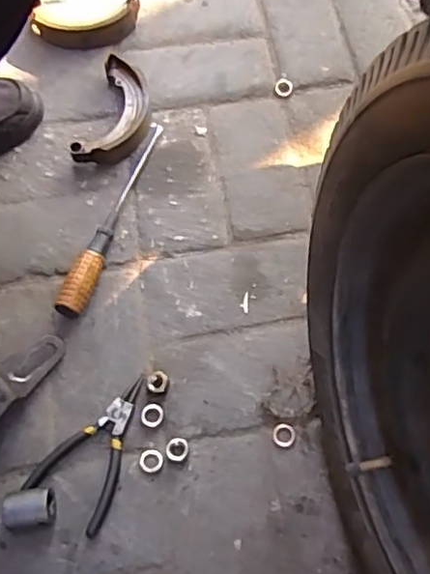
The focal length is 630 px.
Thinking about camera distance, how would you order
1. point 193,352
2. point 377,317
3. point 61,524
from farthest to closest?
1. point 193,352
2. point 61,524
3. point 377,317

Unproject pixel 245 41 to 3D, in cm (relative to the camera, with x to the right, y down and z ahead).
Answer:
(4.1, -31.9, 80.3)

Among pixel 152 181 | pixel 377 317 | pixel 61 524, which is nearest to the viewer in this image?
pixel 377 317

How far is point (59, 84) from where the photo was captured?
76.1cm

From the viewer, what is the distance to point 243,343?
0.65m

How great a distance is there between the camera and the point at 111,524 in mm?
583

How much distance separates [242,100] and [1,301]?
36.6 centimetres

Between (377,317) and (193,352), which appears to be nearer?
(377,317)

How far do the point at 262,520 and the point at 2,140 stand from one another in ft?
1.60

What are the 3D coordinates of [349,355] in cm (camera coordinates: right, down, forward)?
(11.2, 5.6, 51.9)

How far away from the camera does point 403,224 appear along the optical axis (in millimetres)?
417

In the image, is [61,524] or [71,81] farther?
[71,81]

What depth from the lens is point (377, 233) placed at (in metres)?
0.44

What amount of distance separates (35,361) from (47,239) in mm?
139

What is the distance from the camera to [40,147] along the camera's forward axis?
0.74m

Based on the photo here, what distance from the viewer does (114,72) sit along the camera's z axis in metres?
0.75

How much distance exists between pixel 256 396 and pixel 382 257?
223 millimetres

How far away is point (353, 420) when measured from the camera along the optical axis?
1.728ft

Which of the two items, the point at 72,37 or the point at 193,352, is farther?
the point at 72,37

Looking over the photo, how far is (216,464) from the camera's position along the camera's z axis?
606mm

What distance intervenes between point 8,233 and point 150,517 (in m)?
0.34

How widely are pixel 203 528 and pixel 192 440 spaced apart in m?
0.08

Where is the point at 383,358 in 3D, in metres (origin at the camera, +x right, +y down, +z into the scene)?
(0.131, 0.055, 0.486)
